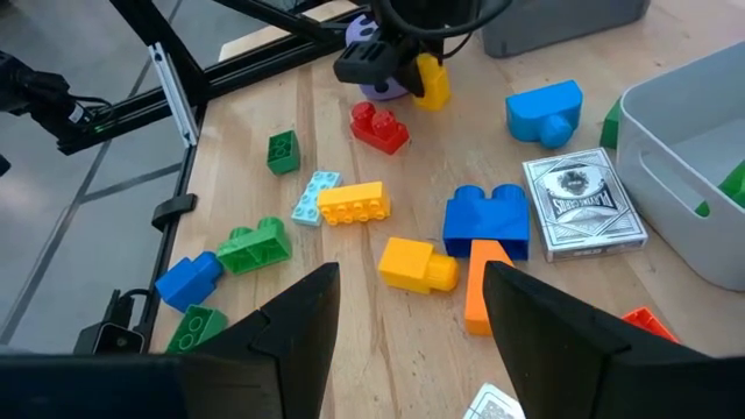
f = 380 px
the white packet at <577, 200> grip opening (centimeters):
7
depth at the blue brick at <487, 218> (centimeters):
29
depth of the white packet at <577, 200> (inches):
11
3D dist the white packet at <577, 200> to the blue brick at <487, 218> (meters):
0.07
